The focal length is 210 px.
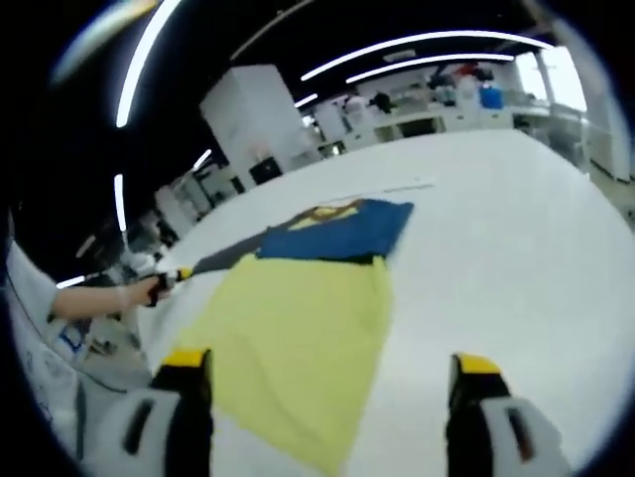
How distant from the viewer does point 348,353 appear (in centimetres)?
18.5

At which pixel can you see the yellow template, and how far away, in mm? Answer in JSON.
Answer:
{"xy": [298, 338], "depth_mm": 224}

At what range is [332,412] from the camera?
5.58 inches

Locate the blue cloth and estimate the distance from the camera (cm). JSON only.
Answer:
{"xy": [342, 231], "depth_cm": 36.5}

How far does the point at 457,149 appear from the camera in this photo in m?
0.498

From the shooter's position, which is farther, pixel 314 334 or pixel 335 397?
pixel 314 334

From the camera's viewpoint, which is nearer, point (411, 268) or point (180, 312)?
point (411, 268)

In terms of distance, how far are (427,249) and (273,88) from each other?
354.2 cm

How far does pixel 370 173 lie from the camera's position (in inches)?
23.13

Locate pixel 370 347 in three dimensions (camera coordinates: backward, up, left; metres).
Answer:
(-0.181, -0.085, -0.040)

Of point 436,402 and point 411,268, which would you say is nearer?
point 436,402

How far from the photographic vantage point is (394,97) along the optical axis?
4544 mm

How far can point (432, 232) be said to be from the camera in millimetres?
270

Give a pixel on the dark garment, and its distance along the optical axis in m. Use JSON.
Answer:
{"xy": [233, 253], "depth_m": 0.527}

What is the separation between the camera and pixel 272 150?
2.548 m

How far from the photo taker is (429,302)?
0.190 m

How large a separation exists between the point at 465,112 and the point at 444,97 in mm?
3524

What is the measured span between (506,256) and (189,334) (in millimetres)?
518

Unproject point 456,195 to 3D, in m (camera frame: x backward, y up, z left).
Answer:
(-0.314, 0.112, -0.234)

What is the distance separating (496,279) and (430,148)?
0.611 meters
